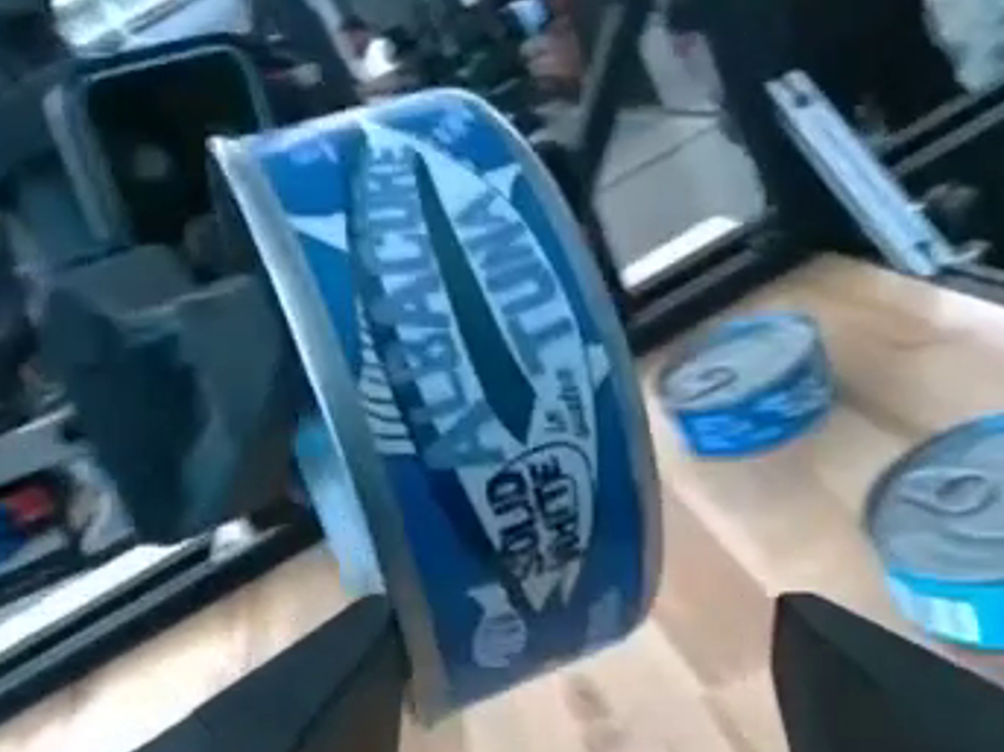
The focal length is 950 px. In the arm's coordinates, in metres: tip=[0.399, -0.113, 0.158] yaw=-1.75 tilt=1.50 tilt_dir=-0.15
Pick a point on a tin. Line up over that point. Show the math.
Tin: pixel (449, 381)
Going straight down, the gripper lands: below the picture
Offset right in the picture: about -0.003 m
Offset up in the picture: about 0.013 m
Picture right, in the arm's axes = (cos(yaw), sin(yaw)) = (cos(-1.75), sin(-1.75)) = (-0.178, -0.984)
Picture up, in the arm's axes = (-sin(yaw), cos(yaw)) = (0.984, -0.178)
Move = offset right * picture right + offset up * picture up = -0.003 * (-0.178, -0.984) + 0.013 * (0.984, -0.178) = (0.013, 0.001) m
Goal = tip + move = (0.399, -0.113) + (0.013, 0.001) = (0.412, -0.112) m
Distance to move = sqrt(0.013^2 + 0.001^2) = 0.013 m
Lined up before moving (within 0.02 m)? 0.013 < 0.02, so yes
